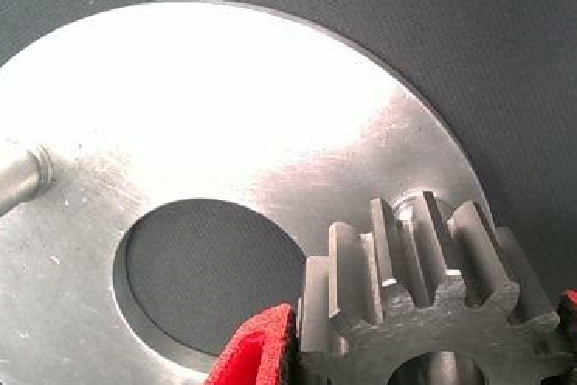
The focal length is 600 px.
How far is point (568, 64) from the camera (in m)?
0.12
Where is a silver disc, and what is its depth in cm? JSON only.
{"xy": [158, 103], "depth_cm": 12.7}
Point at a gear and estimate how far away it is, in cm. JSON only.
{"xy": [421, 289], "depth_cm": 8.5}
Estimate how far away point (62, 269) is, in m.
0.14
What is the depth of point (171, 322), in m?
0.15
